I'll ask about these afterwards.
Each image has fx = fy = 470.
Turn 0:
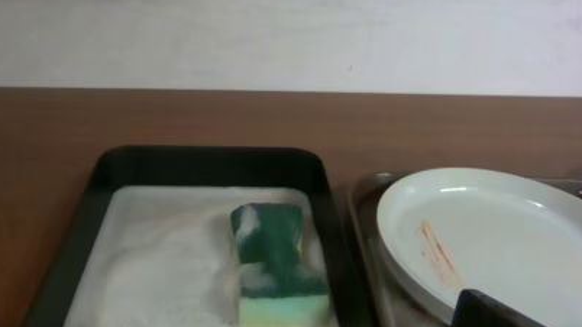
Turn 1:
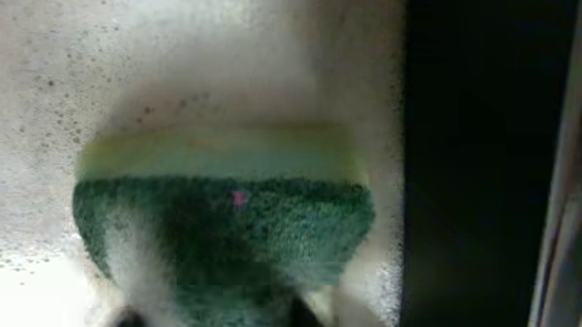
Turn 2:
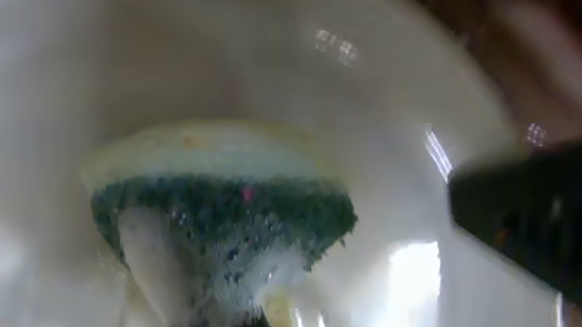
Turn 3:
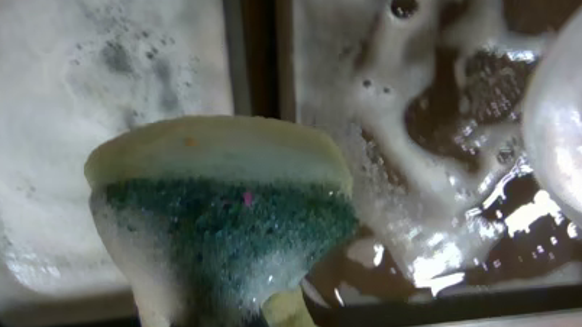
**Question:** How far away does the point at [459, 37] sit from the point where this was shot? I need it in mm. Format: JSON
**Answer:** {"estimate_mm": 282}

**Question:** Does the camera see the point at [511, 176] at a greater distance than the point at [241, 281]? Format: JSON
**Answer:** {"estimate": true}

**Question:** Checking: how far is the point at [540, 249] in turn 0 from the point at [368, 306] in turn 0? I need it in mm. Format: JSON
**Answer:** {"estimate_mm": 168}

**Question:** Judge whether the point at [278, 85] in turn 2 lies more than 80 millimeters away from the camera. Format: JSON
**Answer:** {"estimate": true}

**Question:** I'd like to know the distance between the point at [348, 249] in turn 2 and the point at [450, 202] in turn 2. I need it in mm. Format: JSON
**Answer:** {"estimate_mm": 32}

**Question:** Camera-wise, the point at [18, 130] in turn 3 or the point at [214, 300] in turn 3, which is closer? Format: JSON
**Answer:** {"estimate": "point at [214, 300] in turn 3"}

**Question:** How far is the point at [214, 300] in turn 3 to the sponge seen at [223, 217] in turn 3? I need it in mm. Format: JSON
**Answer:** {"estimate_mm": 16}

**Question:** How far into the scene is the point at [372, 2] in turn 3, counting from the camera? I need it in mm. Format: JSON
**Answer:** {"estimate_mm": 265}

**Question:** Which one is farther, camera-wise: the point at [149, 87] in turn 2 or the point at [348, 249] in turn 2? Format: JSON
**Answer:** {"estimate": "point at [348, 249] in turn 2"}

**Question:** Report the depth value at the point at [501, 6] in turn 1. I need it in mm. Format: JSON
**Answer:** {"estimate_mm": 80}

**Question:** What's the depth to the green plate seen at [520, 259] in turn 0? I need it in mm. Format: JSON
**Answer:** {"estimate_mm": 379}

